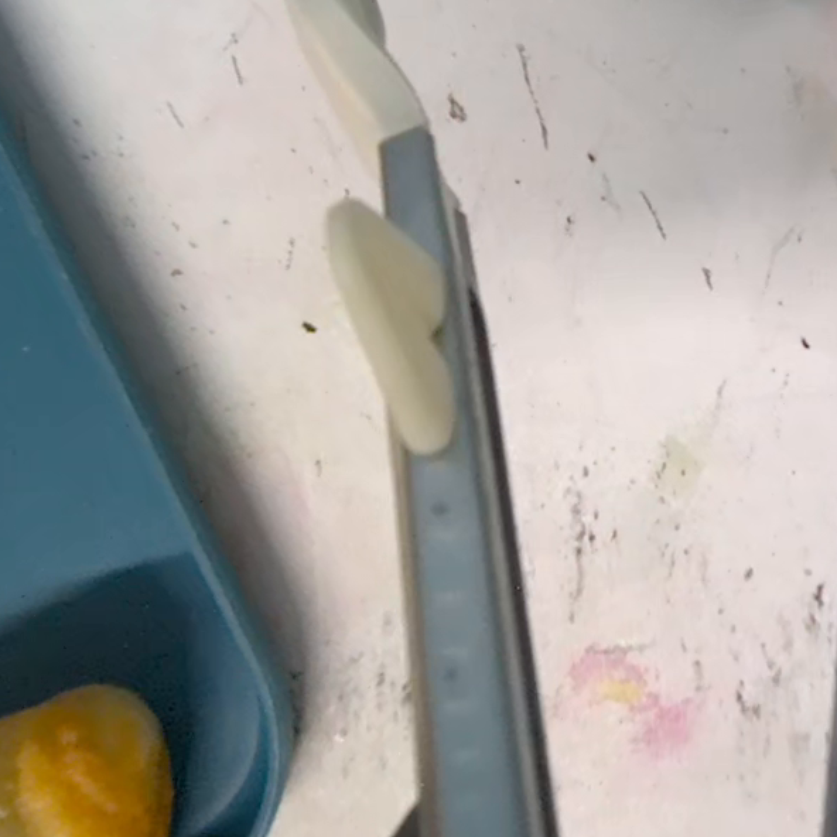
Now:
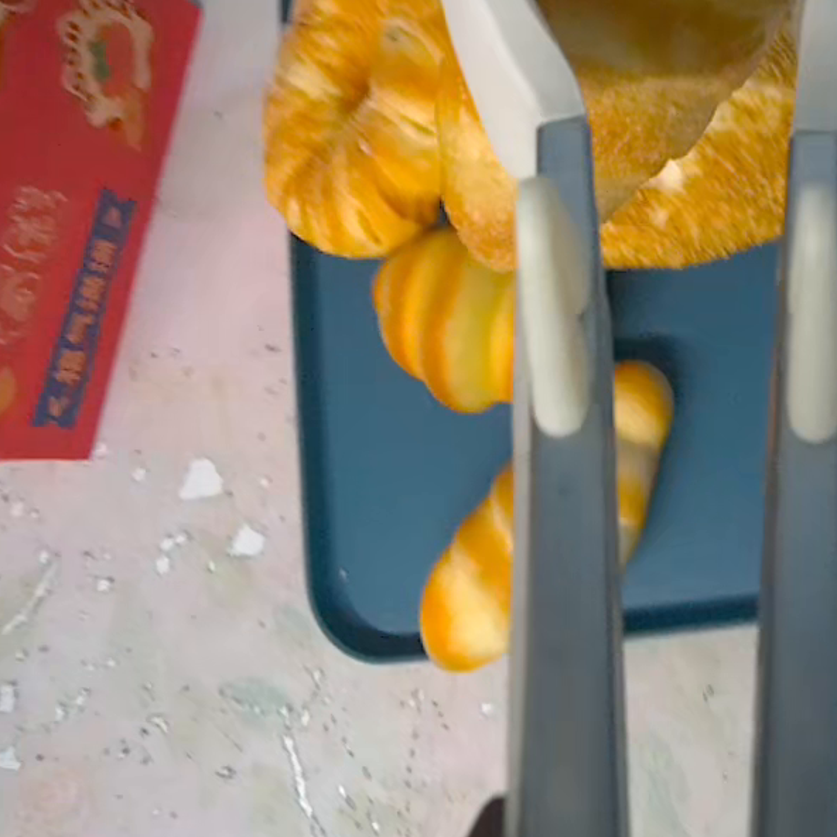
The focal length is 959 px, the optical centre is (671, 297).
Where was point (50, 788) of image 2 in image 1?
out of view
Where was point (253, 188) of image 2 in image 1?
out of view
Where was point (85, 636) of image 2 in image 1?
out of view
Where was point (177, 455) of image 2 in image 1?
out of view
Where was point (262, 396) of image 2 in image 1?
out of view
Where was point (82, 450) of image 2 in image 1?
out of view
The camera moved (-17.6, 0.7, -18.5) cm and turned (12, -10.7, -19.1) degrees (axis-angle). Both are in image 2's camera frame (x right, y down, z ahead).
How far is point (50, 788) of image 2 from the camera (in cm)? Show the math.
Match in image 1: out of view, so can't triangulate
Estimated depth ≈ 42.2 cm
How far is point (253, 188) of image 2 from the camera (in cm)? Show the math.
Match in image 1: out of view, so can't triangulate
Estimated depth ≈ 44.9 cm
